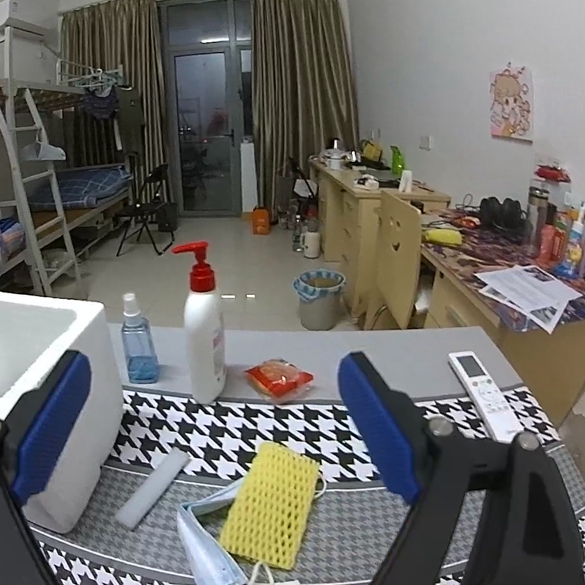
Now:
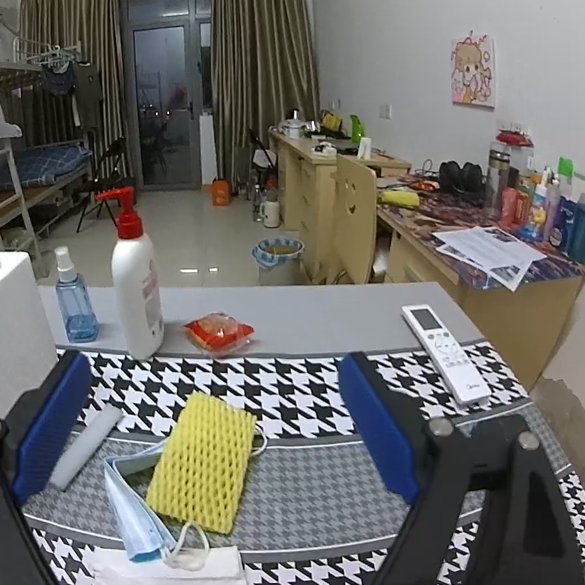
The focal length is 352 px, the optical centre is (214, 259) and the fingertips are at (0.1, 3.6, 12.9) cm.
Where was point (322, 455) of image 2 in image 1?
[375, 497]
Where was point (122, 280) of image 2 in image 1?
[194, 330]
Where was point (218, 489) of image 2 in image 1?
[284, 529]
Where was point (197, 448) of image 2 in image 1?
[268, 494]
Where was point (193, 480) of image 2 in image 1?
[263, 522]
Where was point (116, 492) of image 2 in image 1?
[189, 534]
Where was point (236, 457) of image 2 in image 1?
[301, 501]
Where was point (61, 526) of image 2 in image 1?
[129, 563]
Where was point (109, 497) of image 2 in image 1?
[181, 537]
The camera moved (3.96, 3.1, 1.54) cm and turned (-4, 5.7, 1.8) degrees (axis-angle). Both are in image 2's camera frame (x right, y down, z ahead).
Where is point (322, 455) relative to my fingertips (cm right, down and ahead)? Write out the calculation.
Match in image 1: (375, 497)
Lens distortion: too large to triangulate
Depth ≈ 27.4 cm
Right of the camera ≈ 9.9 cm
Down from the camera ≈ 17.9 cm
Offset = (right, down, depth) - fingertips = (9.9, 17.9, 27.4) - (0.1, 3.6, 12.9) = (9.8, 14.3, 14.5) cm
Between the fingers? no
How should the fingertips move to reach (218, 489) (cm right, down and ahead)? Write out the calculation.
Match in image 1: (284, 529)
Lens distortion: too large to triangulate
Depth ≈ 23.2 cm
Right of the camera ≈ 0.3 cm
Down from the camera ≈ 18.0 cm
Offset = (right, down, depth) - fingertips = (0.3, 18.0, 23.2) - (0.1, 3.6, 12.9) = (0.2, 14.4, 10.3) cm
Between the fingers? no
